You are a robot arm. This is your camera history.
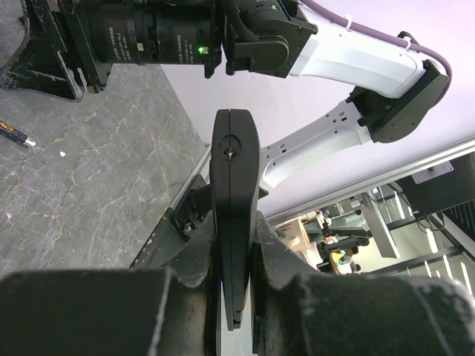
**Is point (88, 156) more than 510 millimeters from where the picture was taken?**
nope

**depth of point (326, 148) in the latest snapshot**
456 millimeters

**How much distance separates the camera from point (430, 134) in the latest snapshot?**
777 millimeters

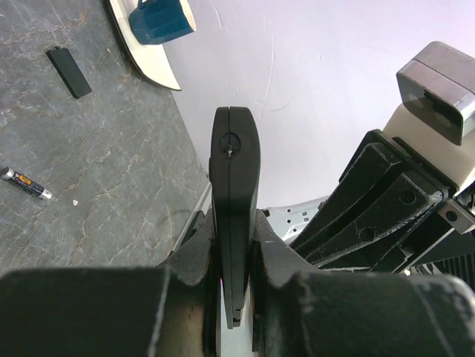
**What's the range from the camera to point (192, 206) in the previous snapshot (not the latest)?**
542 millimeters

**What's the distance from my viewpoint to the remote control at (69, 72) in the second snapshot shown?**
347 millimeters

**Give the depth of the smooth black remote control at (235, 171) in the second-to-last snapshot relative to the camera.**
79 millimeters

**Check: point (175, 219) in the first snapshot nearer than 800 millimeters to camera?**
yep

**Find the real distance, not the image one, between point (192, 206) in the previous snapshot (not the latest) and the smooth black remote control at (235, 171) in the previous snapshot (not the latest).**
475 millimeters

